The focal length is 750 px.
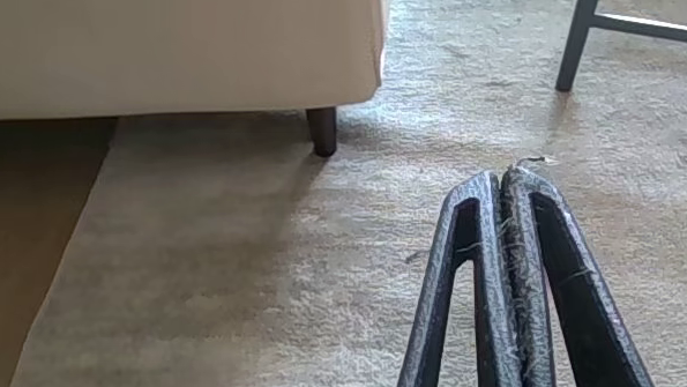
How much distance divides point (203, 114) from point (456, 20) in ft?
1.565

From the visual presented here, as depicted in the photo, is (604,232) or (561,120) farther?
(561,120)

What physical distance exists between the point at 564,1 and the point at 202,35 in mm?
725

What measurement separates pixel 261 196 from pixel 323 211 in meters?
0.098

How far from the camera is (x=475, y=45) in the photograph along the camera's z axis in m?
1.281

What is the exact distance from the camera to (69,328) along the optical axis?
3.175 ft

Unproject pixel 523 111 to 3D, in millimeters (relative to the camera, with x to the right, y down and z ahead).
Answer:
(285, -128, 1151)

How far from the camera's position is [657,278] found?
89.6cm

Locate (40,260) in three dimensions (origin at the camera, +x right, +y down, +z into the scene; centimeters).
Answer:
(-40.2, 9.2, 106.1)

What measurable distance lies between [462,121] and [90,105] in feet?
1.722

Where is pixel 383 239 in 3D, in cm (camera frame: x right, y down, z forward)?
(5.7, 6.3, 100.2)

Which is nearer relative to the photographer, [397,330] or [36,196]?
[397,330]

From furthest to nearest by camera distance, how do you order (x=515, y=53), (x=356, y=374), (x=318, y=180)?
1. (x=515, y=53)
2. (x=318, y=180)
3. (x=356, y=374)

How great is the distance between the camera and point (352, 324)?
36.00 inches

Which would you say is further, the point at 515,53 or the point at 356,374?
the point at 515,53

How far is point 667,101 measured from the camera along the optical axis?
1.129 meters

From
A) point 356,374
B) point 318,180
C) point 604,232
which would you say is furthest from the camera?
point 318,180

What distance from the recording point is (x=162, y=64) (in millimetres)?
965

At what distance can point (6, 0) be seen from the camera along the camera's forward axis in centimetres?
91.6

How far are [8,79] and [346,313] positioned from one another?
516 millimetres

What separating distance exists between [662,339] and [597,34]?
24.83 inches

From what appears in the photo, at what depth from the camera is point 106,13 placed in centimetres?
91.6

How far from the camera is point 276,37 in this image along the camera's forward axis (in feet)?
3.023
